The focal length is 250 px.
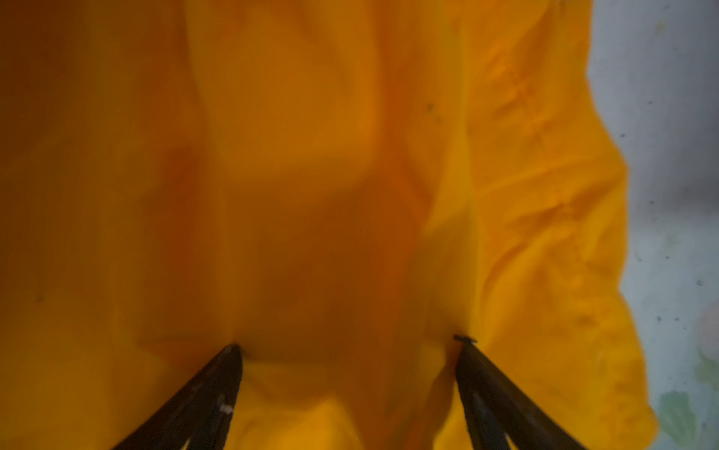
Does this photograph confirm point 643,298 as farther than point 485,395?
Yes

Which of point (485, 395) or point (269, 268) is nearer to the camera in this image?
point (485, 395)

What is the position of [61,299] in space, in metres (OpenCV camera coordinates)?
(-0.104, 0.028, 0.091)

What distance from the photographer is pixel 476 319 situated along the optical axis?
0.100 meters

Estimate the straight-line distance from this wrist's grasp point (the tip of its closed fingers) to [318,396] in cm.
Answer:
1.9

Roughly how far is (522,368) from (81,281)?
17.6cm

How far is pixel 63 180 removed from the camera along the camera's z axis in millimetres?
90

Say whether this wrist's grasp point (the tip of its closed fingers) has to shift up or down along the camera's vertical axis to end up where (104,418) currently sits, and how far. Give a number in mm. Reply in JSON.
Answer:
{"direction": "down", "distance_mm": 18}

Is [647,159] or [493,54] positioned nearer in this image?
[493,54]

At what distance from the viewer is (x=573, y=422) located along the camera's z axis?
0.360ft

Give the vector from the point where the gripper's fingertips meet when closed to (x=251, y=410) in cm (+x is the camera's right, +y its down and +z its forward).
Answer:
(-3.6, 1.7, 0.1)

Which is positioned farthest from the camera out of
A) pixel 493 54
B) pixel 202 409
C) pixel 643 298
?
pixel 643 298

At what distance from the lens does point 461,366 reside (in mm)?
92

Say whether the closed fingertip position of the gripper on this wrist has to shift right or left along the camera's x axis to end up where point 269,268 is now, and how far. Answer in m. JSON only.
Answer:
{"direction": "left", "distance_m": 0.031}

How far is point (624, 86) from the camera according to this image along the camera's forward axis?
0.126 meters

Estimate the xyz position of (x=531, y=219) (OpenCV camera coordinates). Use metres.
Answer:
(0.071, 0.001, 0.098)

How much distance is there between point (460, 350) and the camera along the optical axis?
92mm

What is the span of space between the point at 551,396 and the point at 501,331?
0.035 meters

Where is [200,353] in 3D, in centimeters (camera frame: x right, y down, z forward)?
(-5.6, 4.8, 9.5)

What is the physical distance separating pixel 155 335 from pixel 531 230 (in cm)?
14.8

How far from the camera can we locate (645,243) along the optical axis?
14.3 cm

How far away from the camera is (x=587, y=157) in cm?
10.2

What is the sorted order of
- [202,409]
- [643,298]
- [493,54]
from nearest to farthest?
[202,409]
[493,54]
[643,298]

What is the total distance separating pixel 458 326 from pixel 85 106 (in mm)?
154

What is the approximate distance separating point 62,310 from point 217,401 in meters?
0.067

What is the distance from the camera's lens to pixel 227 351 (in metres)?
0.088

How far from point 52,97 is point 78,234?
1.78 inches
